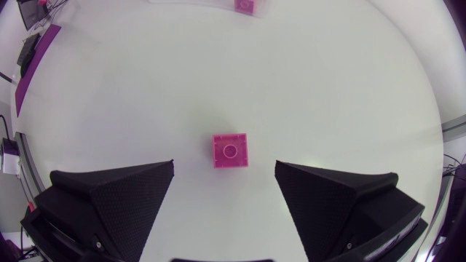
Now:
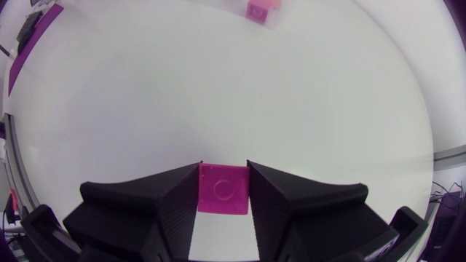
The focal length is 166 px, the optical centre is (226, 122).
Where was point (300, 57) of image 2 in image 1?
[291, 40]
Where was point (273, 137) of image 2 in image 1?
[273, 116]
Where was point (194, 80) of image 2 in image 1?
[194, 74]
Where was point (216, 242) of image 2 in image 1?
[230, 224]
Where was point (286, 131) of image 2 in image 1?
[285, 109]
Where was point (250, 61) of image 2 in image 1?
[243, 50]
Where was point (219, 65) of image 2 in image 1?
[215, 57]
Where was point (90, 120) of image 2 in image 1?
[102, 123]
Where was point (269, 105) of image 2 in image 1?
[265, 87]
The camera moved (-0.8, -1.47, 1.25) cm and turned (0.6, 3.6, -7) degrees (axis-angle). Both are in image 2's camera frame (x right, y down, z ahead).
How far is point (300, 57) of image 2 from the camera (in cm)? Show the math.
Match in image 1: (291, 40)
Lens distortion: too large to triangulate
Estimated depth ≈ 20.0 cm
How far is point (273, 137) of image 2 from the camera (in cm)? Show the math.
Match in image 1: (273, 116)
Lens distortion: small
With the camera's turn undone = (273, 116) rotated by (-0.6, -3.6, 7) degrees = (262, 123)
Disparity in y = 123 - 137 = -14 px
Pixels from centre = 123 - 122 = 1 px
Depth = (focal length × move down - pixels from centre × move ahead) / disparity = (166 × (-1.47) - 1 × 1.25) / (-14) = (-244.02 - 1.25) / (-14) = -245.27 / (-14) = 17.5 cm
